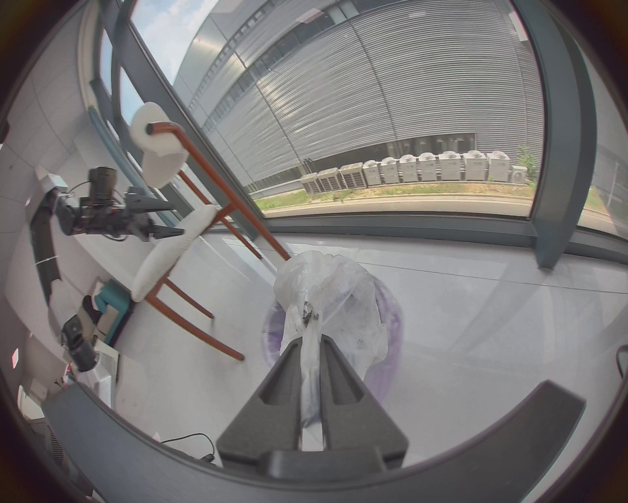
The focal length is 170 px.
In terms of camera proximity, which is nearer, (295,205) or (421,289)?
(421,289)

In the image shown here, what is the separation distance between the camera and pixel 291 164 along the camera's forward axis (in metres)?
0.69

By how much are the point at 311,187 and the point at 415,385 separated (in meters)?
0.80

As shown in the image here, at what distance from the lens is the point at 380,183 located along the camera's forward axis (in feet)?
1.86

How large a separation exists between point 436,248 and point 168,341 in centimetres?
153.2

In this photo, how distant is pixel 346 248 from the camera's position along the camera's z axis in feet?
2.29

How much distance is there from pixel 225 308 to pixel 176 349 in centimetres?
44.2

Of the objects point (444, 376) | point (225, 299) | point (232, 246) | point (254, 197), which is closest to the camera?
point (444, 376)

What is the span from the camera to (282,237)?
999mm

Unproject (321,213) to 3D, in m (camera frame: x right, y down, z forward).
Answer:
(0.043, -0.197, 0.851)

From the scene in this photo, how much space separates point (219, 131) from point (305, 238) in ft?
2.44

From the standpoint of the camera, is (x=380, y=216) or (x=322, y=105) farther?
(x=380, y=216)

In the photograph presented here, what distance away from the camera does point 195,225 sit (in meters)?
0.40

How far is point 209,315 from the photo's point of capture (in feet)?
2.54

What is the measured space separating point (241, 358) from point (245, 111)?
0.98 m

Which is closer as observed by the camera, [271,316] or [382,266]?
[271,316]

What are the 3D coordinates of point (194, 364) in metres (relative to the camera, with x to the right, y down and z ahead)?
(-0.567, 0.537, 0.614)

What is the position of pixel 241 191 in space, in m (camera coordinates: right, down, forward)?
(-0.461, -0.388, 1.006)

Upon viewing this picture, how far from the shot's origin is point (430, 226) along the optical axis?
50.9 cm

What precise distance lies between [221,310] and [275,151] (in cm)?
81.7

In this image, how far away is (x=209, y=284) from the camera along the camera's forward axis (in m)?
1.04

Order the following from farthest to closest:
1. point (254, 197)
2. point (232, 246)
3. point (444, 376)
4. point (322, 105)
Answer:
point (232, 246) > point (254, 197) > point (322, 105) > point (444, 376)

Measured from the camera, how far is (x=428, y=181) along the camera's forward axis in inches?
18.38
